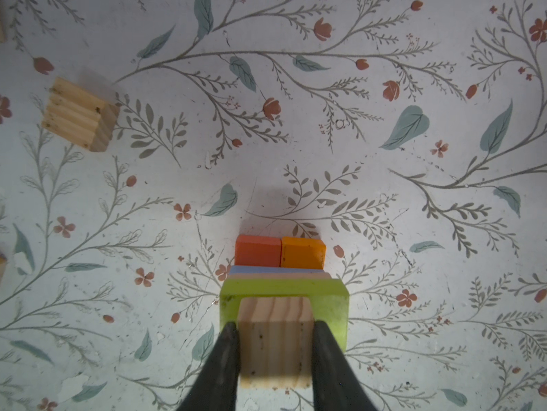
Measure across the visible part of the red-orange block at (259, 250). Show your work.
Real span: about 3.0 cm
Opposite edges: (234, 249), (281, 252)
Apparent span = sqrt((281 - 234)^2 + (252 - 249)^2) = 47 px
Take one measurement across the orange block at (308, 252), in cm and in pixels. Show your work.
Real span: about 2.9 cm
Opposite edges: (281, 251), (325, 254)
Apparent span = sqrt((325 - 281)^2 + (254 - 251)^2) = 44 px
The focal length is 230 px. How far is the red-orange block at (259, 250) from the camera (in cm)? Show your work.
Depth = focal length * real span / apparent span = 230 * 3.0 / 47 = 14.7 cm
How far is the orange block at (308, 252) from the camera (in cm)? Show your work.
Depth = focal length * real span / apparent span = 230 * 2.9 / 44 = 15.2 cm
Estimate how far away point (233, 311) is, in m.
0.104
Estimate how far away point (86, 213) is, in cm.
15.9
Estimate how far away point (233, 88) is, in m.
0.147
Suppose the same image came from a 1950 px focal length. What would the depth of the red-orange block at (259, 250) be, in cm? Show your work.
Depth = focal length * real span / apparent span = 1950 * 3.0 / 47 = 124.5 cm
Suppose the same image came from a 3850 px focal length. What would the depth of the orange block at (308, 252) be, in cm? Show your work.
Depth = focal length * real span / apparent span = 3850 * 2.9 / 44 = 253.8 cm
